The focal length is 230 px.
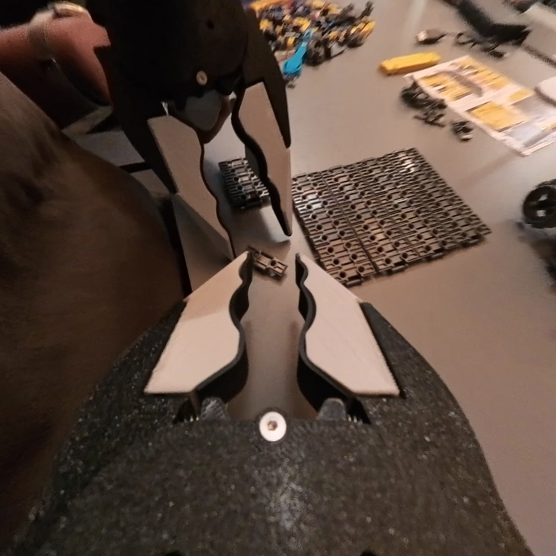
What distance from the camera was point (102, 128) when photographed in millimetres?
384

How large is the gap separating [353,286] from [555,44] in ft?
1.94

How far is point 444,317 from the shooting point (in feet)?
0.58

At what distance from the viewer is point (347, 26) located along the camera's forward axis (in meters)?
0.39

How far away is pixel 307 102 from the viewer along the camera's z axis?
299mm

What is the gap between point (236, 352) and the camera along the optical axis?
7.3 cm

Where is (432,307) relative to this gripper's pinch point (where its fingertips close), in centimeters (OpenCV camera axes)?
(11.9, 3.7, 2.7)

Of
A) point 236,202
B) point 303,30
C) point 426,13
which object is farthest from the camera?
point 426,13

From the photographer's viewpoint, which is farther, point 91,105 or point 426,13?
point 426,13

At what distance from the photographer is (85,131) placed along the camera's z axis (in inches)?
14.63

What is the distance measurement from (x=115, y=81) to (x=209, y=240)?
0.363ft

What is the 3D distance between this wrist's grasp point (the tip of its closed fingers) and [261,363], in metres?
0.07

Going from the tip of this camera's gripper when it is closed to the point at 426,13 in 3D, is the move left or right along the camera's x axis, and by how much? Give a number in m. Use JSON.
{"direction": "right", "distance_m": 0.277}

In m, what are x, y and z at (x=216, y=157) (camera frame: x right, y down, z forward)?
(-0.066, -0.130, 0.251)

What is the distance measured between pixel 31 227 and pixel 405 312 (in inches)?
9.74

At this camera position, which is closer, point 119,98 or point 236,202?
point 119,98

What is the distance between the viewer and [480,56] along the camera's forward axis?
1.189 feet

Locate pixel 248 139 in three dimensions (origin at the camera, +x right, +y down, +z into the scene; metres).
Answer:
(-0.020, -0.094, 0.159)

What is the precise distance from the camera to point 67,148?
0.19m

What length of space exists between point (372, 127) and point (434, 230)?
15.9cm

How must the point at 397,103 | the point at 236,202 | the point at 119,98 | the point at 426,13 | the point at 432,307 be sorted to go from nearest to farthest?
the point at 119,98, the point at 432,307, the point at 236,202, the point at 397,103, the point at 426,13

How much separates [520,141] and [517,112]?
0.06m

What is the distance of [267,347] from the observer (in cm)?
16.4

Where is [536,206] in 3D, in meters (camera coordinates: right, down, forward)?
(0.219, -0.060, 0.198)

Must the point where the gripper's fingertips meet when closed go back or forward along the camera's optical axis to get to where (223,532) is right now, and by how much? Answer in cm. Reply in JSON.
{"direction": "back", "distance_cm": 11.4}

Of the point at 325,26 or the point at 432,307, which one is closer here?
the point at 432,307

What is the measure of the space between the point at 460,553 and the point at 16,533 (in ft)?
0.47
